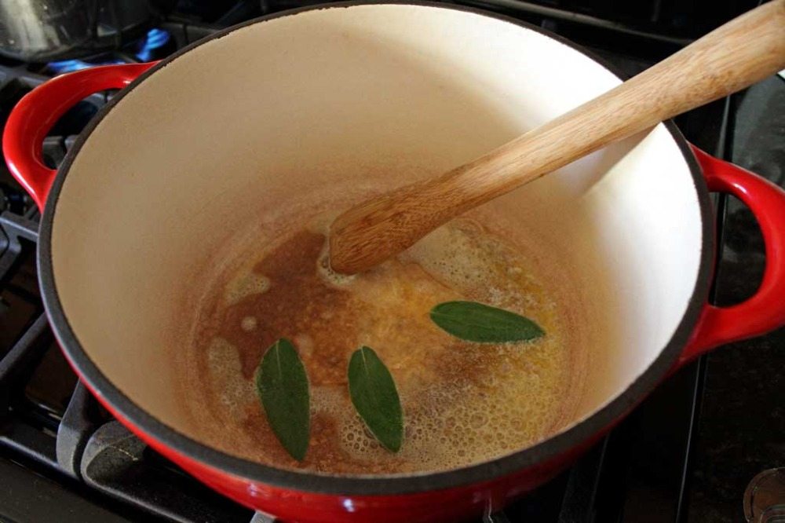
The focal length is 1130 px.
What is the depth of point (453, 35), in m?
0.485
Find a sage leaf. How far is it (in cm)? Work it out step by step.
Location: (286, 396)
Endpoints: (275, 342), (298, 460)
Apparent size = sqrt((298 - 275)^2 + (460 - 342)^2) = 120 px
True size ≈ 5.2 cm
Depth = focal length * true size / apparent size = 1130 * 5.2 / 120 = 49.0 cm
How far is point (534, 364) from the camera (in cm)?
49.5
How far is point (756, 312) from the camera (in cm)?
38.6
